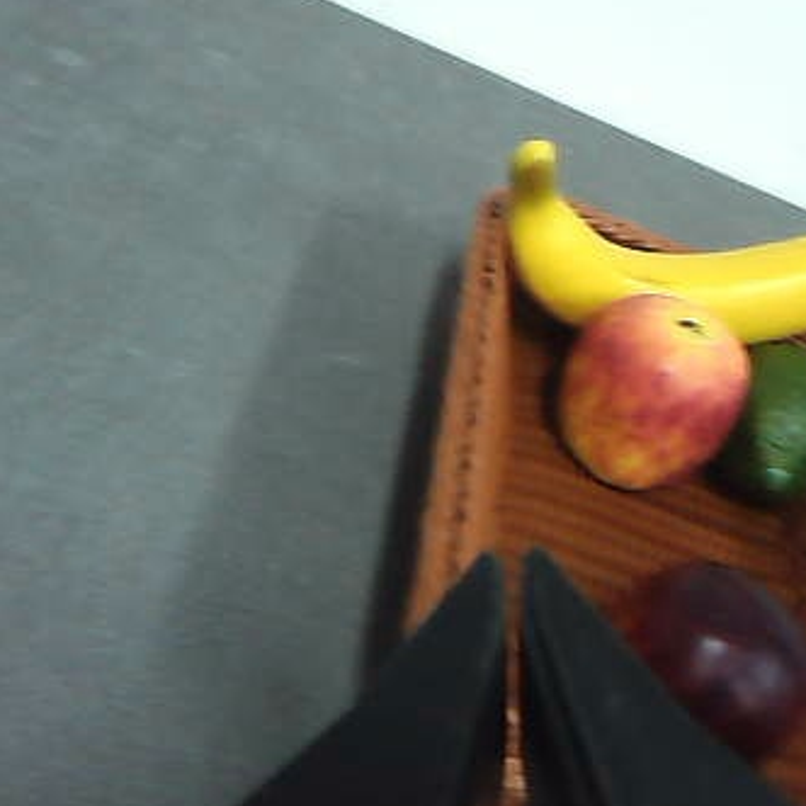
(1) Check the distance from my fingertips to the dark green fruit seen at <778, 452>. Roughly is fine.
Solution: The dark green fruit seen at <778, 452> is 33 centimeters away.
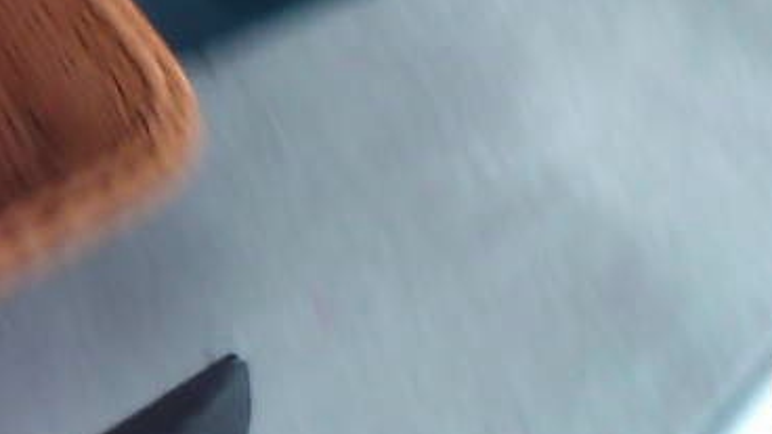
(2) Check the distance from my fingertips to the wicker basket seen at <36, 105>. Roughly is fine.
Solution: The wicker basket seen at <36, 105> is 27 centimeters away.
